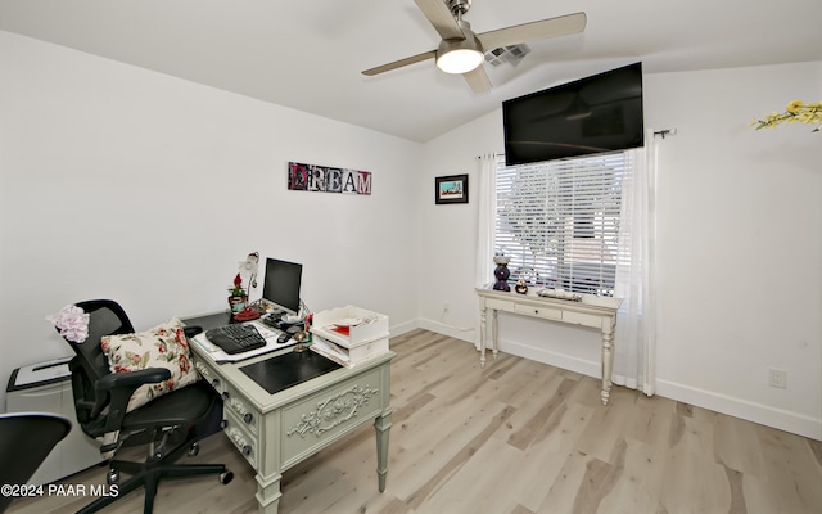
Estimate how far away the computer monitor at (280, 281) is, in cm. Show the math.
Edge pixels: (286, 260), (281, 307)
Actual span ≈ 30.7 cm
Apparent span = √((286 - 281)² + (307 - 260)²) = 47 px
Focal length ≈ 330 px
Depth = focal length × actual span / apparent span = 330 × 30.7 / 47 = 215.6 cm
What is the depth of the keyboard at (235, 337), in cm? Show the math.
Edge pixels: (205, 332), (266, 343)
Actual span ≈ 33.8 cm
Apparent span = √((266 - 205)² + (343 - 332)²) = 62 px
Depth = focal length × actual span / apparent span = 330 × 33.8 / 62 = 179.9 cm
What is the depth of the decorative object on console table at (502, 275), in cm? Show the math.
Edge pixels: (502, 255), (501, 291)
Actual span ≈ 35.4 cm
Apparent span = √((502 - 501)² + (291 - 255)²) = 36 px
Depth = focal length × actual span / apparent span = 330 × 35.4 / 36 = 324.5 cm
